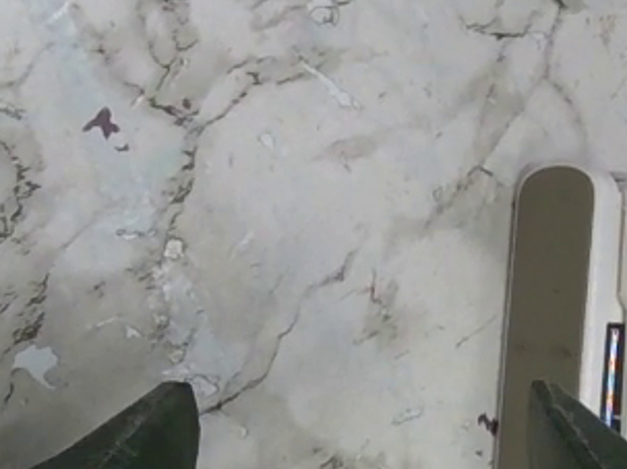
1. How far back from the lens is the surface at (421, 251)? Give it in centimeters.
Close to 23.2cm.
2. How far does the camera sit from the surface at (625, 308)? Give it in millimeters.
It's 245mm away.
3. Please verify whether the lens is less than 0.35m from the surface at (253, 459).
Yep.
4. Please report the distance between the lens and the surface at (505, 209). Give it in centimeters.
The depth is 25.3cm.
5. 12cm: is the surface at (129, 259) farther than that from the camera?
Yep.
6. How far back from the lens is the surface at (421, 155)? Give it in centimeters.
It's 23.2cm away.
